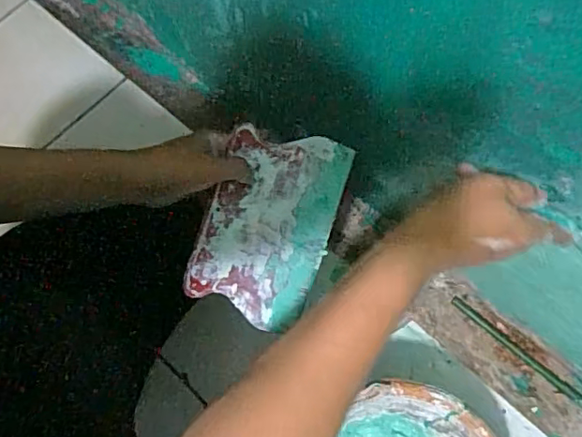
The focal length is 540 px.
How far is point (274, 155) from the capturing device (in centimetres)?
55.5

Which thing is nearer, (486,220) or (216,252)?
(486,220)

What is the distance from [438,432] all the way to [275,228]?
13.07 inches

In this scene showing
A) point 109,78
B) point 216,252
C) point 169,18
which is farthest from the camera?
point 109,78

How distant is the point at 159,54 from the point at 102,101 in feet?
0.45

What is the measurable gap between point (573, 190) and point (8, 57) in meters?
1.07

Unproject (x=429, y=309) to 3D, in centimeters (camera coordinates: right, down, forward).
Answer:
(20.7, 13.7, 81.9)

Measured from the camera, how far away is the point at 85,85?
1017 millimetres

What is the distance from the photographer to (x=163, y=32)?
975 millimetres

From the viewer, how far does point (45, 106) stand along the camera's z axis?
1.03m

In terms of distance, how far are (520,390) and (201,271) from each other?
51.1 centimetres

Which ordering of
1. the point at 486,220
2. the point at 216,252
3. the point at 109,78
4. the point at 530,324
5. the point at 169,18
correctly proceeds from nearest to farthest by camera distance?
the point at 486,220 < the point at 216,252 < the point at 530,324 < the point at 169,18 < the point at 109,78

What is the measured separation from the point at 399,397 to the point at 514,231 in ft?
0.98

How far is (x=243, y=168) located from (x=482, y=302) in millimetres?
465

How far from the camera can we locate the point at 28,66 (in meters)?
1.07

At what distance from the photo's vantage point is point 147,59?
101.8 centimetres

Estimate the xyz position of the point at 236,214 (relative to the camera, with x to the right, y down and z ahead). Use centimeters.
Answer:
(-5.6, -0.4, 54.9)

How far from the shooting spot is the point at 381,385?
24.30 inches

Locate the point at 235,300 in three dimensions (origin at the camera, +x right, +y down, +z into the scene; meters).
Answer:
(-0.058, 0.085, 0.560)

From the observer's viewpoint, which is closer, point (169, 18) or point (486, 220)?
point (486, 220)

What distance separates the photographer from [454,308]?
0.82 meters

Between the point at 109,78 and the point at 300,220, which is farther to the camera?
the point at 109,78

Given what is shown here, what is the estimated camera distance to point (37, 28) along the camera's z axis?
3.598 ft
